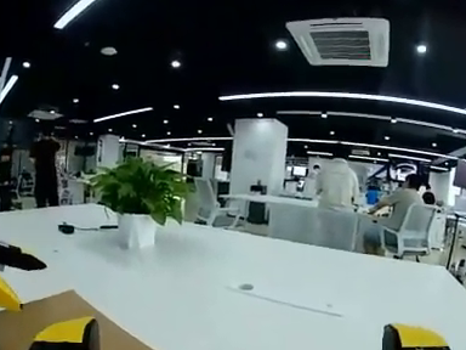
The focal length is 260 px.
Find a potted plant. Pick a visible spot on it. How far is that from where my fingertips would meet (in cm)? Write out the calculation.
Where the fingertips would meet: pixel (251, 317), depth ≈ 12.8 cm
Potted plant: pixel (143, 191), depth ≈ 81.6 cm
Forward = object depth − fingertip depth = 81.6 − 12.8 = 68.8 cm
Right of the fingertips ≈ -29.9 cm
Down from the fingertips ≈ -12.4 cm
Distance = √(forward² + right² + down²) = √(68.8² + (-29.9)² + (-12.4)²) = 76.0 cm
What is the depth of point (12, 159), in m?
3.718
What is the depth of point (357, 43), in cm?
184.1
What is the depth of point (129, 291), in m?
0.544
